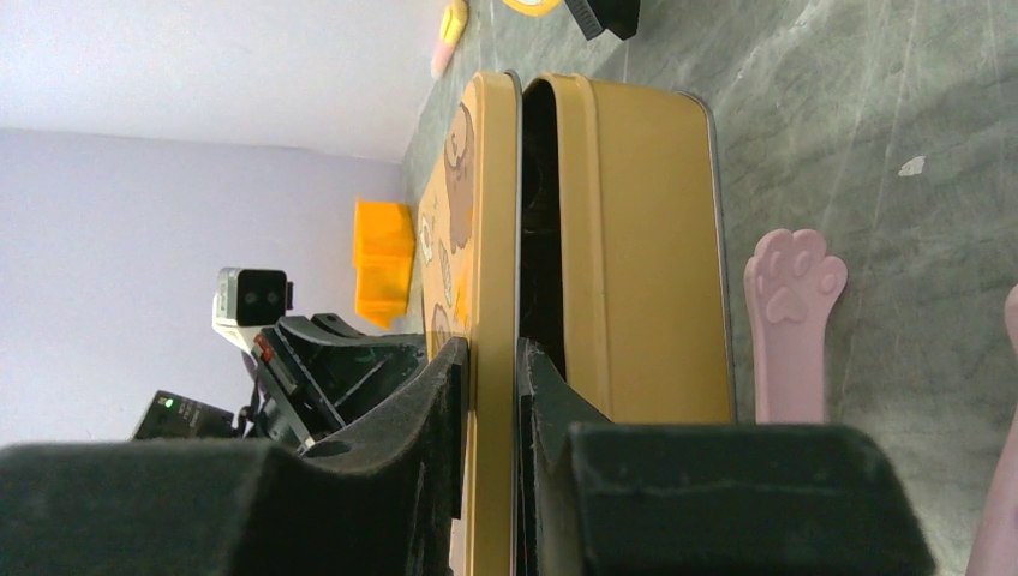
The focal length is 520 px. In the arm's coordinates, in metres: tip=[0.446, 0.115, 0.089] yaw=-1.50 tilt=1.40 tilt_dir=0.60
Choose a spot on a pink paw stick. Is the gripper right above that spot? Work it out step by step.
Pink paw stick: at (796, 276)
Going straight down, the gripper lands at: (716, 352)
Gap right in the picture ≈ 0.048 m
Gap up in the picture ≈ 0.018 m
Picture right, in the arm's axes = (cos(yaw), sin(yaw)) = (cos(-1.50), sin(-1.50)) = (0.071, -0.997)
Picture up, in the arm's axes = (-sin(yaw), cos(yaw)) = (0.997, 0.071)
Move = gap right × picture right + gap up × picture up = 0.048 × (0.071, -0.997) + 0.018 × (0.997, 0.071) = (0.021, -0.047) m
New position = tip + move = (0.446, 0.115) + (0.021, -0.047) = (0.467, 0.068) m
Distance to move = √(0.021² + (-0.047)²) = 0.051 m
Lined up (within 0.02 m)? 0.051 ≥ 0.02, so no
